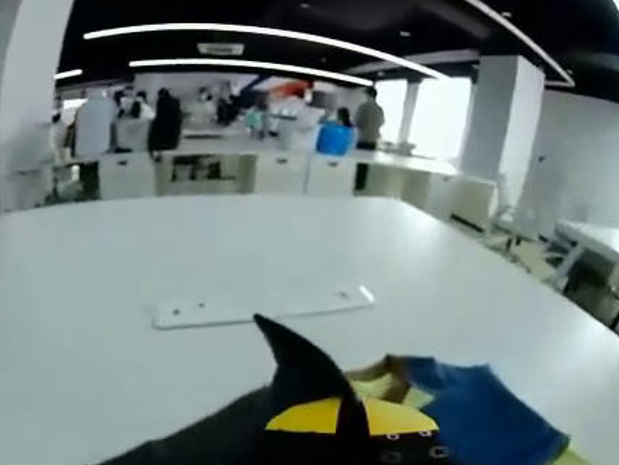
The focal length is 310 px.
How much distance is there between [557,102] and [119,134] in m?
5.390

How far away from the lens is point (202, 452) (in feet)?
0.601

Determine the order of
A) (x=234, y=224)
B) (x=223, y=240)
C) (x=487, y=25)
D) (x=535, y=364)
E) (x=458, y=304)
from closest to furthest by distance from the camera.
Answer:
(x=535, y=364), (x=458, y=304), (x=223, y=240), (x=234, y=224), (x=487, y=25)

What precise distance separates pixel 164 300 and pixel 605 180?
481.1cm

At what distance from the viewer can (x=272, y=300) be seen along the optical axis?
406 mm

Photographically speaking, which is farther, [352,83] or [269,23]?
[352,83]

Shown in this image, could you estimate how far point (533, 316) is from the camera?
1.352 feet

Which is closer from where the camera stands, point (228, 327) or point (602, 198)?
point (228, 327)

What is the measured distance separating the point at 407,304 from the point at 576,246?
189.5cm

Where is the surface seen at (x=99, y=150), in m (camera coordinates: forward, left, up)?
(1.736, 1.471, 0.609)

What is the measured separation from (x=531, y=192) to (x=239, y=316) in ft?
16.391

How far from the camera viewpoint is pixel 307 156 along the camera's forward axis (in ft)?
7.468

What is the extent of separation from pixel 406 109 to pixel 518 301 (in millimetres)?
5990

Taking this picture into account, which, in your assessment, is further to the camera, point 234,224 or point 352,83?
point 352,83

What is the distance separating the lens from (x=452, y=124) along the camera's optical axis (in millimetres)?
4770

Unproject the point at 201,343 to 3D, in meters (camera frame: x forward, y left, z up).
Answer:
(0.309, 0.122, -0.117)

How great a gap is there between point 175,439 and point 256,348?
5.54 inches

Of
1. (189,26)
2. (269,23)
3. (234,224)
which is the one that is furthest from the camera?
(269,23)

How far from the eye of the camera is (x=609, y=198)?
8.669 ft

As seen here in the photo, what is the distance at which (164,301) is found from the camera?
0.373m

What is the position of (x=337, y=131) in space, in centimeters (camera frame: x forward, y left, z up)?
(244.0, -21.4, 83.2)

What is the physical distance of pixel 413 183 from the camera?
9.546 feet

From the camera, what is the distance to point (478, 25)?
2.773m
